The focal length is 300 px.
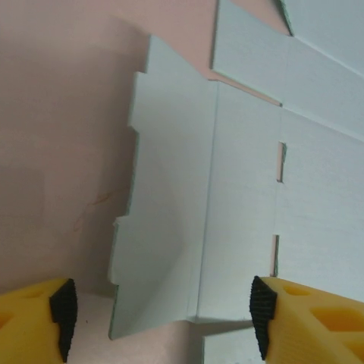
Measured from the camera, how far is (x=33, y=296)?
0.248ft

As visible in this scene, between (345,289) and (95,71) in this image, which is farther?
(345,289)

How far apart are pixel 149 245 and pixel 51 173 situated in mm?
42

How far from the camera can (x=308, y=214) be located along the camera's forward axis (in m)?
0.16

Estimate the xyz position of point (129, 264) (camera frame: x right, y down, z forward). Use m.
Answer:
(-0.018, 0.029, 0.103)

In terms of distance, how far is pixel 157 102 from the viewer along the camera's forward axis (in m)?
0.11

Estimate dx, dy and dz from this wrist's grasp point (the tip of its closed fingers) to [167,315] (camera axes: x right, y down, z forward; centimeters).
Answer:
(0.0, 1.5, 1.7)

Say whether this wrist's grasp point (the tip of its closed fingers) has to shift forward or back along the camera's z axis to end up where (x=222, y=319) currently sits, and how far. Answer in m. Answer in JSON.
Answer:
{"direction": "forward", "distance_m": 0.031}

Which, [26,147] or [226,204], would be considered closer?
[26,147]

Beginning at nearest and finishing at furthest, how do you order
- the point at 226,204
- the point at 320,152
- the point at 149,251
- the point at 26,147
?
the point at 26,147, the point at 149,251, the point at 226,204, the point at 320,152

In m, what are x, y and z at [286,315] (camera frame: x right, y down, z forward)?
(0.024, 0.031, 0.071)

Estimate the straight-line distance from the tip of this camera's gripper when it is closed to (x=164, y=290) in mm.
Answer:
18

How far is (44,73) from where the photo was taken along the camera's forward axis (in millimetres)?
91

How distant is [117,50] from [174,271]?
8.4 cm

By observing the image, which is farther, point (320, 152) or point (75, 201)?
point (320, 152)

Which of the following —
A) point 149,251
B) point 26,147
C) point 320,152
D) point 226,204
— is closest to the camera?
point 26,147

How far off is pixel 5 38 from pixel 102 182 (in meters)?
0.05

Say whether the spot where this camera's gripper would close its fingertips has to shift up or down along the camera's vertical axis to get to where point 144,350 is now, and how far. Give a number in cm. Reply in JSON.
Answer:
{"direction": "down", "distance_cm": 2.5}

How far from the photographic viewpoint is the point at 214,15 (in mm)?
131

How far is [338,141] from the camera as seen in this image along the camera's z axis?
0.577 ft

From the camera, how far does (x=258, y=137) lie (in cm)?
14.1

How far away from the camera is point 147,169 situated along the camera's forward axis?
0.357 ft

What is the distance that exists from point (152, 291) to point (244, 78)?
0.10 m

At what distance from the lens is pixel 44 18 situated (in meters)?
0.09

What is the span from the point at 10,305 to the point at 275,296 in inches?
2.60

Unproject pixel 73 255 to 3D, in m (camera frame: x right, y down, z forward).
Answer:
(-0.035, 0.023, 0.093)

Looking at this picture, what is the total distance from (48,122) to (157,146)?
40 millimetres
